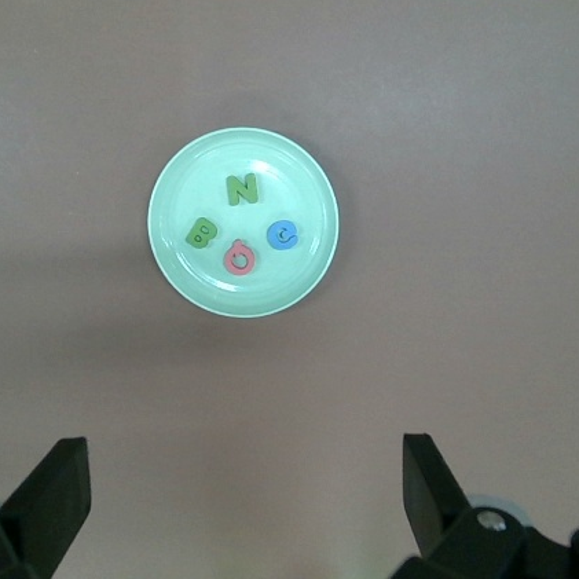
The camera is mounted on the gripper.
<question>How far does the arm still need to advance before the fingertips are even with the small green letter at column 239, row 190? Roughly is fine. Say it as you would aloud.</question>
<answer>forty-one centimetres</answer>
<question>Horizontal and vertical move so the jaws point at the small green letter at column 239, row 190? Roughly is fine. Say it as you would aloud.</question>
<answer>left: three centimetres and up: eight centimetres</answer>
